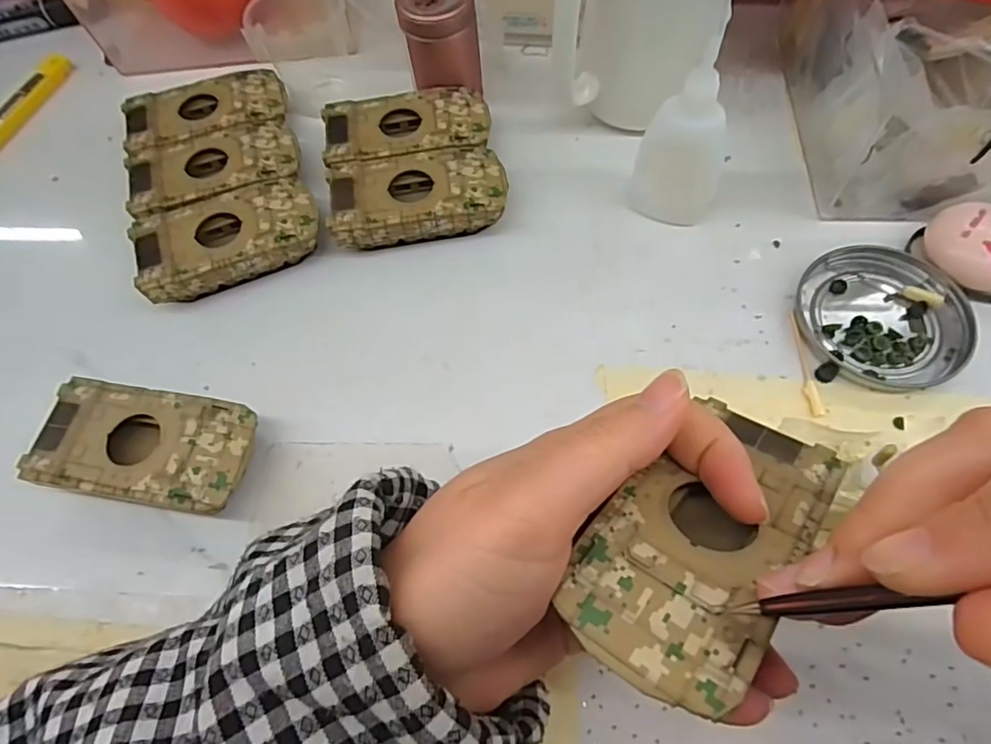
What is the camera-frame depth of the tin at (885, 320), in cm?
28.2
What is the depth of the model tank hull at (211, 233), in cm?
31.5
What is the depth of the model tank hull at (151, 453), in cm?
26.4
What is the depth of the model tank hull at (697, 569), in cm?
16.3
